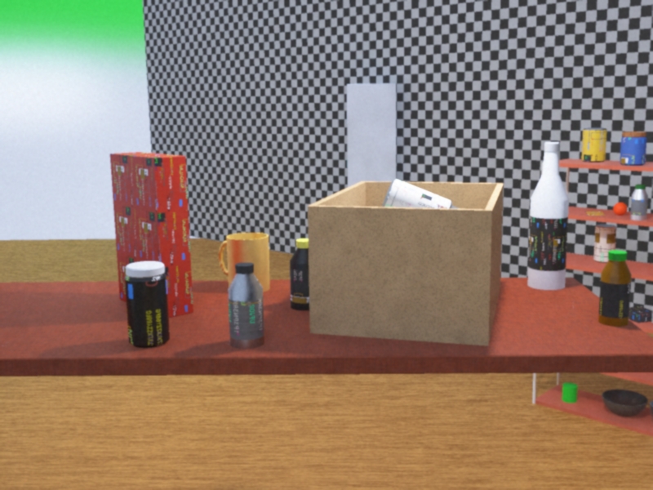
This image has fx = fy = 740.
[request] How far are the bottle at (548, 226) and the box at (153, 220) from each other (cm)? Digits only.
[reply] 79
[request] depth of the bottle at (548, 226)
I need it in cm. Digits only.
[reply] 152
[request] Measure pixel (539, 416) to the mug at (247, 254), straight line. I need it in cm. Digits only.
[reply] 144
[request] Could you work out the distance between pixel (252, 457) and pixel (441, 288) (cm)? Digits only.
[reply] 127
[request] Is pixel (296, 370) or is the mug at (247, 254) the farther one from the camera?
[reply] mug at (247, 254)
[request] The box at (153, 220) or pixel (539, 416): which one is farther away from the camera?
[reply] pixel (539, 416)
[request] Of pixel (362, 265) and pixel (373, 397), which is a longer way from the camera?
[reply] pixel (373, 397)
